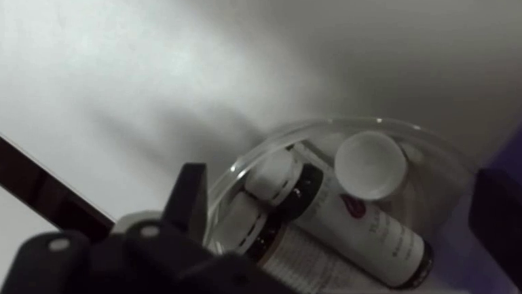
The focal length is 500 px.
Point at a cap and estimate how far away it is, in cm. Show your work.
Location: (274, 176)
Edge pixels: (259, 163), (291, 189)
Span in pixels = √((291 − 259)² + (189 − 163)²) = 41 px
True span ≈ 1.6 cm
Depth = focal length × true span / span in pixels = 500 × 1.6 / 41 = 19.5 cm
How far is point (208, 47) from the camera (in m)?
0.23
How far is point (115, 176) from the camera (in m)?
0.24
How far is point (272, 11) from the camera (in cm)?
22.6
